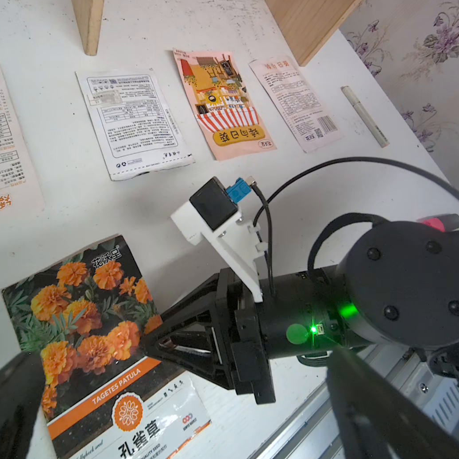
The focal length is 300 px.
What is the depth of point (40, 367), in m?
0.095
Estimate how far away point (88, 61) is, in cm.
37.9
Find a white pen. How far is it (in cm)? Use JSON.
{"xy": [346, 89], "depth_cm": 57.5}
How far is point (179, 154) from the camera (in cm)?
37.1
